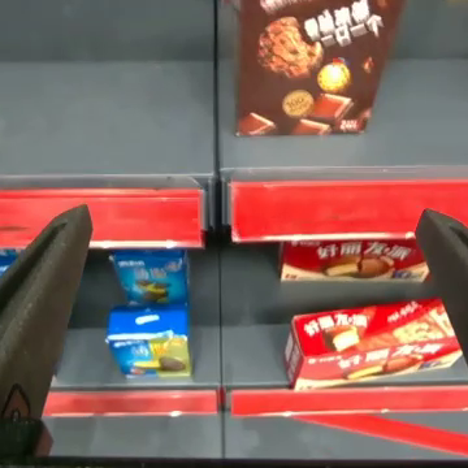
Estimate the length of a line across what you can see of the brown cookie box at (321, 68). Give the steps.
True size ≈ 9.4 cm
Endpoints: (239, 68), (381, 68)
Size in the image = 381 - 239 = 142 px
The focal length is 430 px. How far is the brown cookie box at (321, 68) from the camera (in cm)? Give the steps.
Distance from the camera = focal length · true size / size in the image = 430 · 9.4 / 142 = 28.5 cm
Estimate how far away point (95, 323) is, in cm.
70.0
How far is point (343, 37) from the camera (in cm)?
25.4
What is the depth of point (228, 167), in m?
0.290
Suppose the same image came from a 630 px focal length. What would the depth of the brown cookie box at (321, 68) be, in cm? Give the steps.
Distance from the camera = focal length · true size / size in the image = 630 · 9.4 / 142 = 41.7 cm
